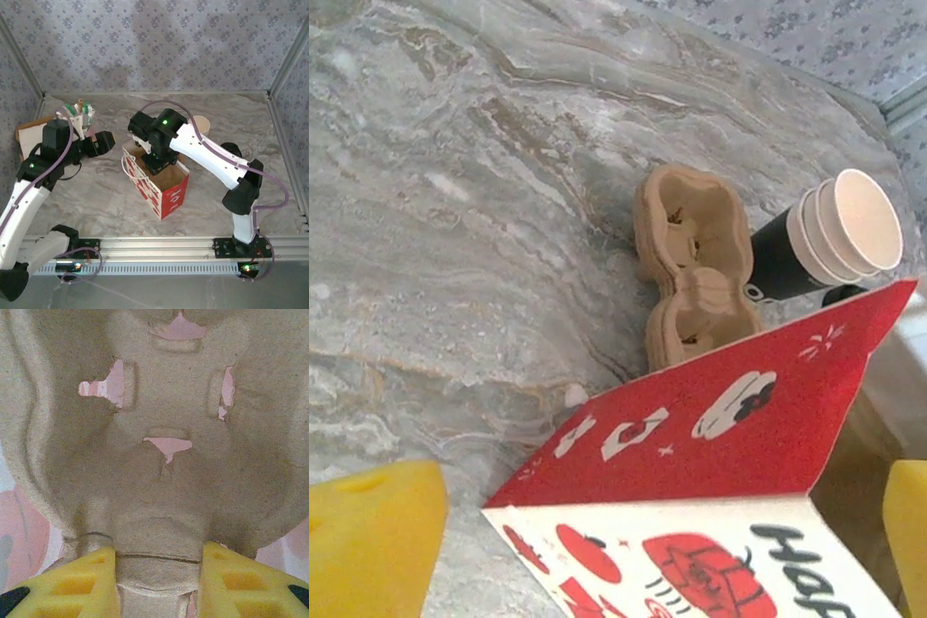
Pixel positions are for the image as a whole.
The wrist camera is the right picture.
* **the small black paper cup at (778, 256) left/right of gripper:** Right
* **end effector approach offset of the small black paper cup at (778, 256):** 14.3 in
